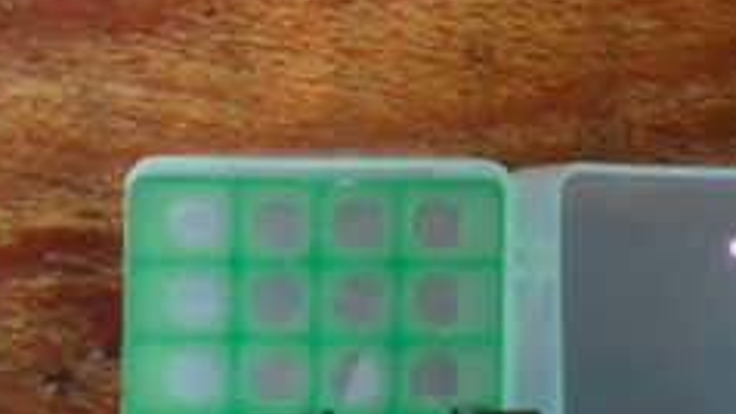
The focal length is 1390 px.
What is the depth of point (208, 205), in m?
0.308
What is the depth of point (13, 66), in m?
0.443
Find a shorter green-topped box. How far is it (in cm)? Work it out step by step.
Pixel: (316, 264)
Opposite edges: (126, 315), (504, 322)
Size in pixels = sqrt((504 - 126)^2 + (322 - 315)^2) = 378 px
True size ≈ 8.3 cm
Depth = focal length * true size / size in pixels = 1390 * 8.3 / 378 = 30.5 cm
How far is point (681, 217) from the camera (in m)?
0.433
